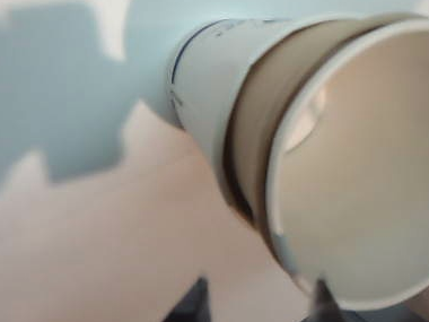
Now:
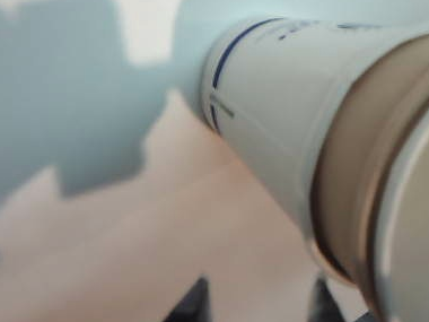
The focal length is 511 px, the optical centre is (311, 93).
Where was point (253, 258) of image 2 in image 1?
[221, 244]
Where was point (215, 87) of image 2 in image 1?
[172, 83]
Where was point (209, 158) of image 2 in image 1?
[175, 150]
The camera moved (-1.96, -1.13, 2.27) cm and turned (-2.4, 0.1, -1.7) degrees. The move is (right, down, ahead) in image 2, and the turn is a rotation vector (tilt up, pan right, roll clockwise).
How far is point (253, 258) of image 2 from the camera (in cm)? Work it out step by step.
In image 1: (221, 244)
Lens distortion: small
Without the rotation = (221, 244) rotated by (2.4, -0.1, 1.7) degrees = (217, 218)
Shift in y = 218 - 258 = -40 px
Pixels from centre = 218 - 93 = 125 px
Depth = (focal length * move down - pixels from centre * move ahead) / shift = (511 * (-1.13) - 125 * 2.27) / (-40) = (-577.43 - 283.75) / (-40) = -861.18 / (-40) = 21.5 cm
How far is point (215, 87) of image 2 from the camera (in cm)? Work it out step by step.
In image 1: (172, 83)
Lens distortion: small
Without the rotation = (172, 83) rotated by (2.4, -0.1, 1.7) degrees = (171, 57)
Shift in x = 171 - 215 = -44 px
Pixels from centre = 171 - 311 = -140 px
Depth = (focal length * move right - pixels from centre * move ahead) / shift = (511 * (-1.96) - (-140) * 2.27) / (-44) = (-1001.56 - (-317.8)) / (-44) = -683.76 / (-44) = 15.5 cm
